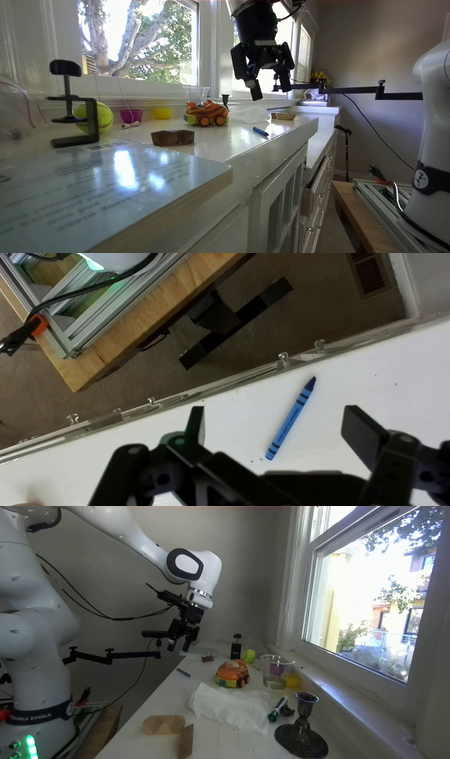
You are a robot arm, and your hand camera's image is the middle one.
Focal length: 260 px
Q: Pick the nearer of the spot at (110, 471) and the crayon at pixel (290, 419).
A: The spot at (110, 471).
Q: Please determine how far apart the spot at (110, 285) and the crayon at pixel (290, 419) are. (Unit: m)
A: 0.41 metres.
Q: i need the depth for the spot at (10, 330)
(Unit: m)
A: 1.41 metres.
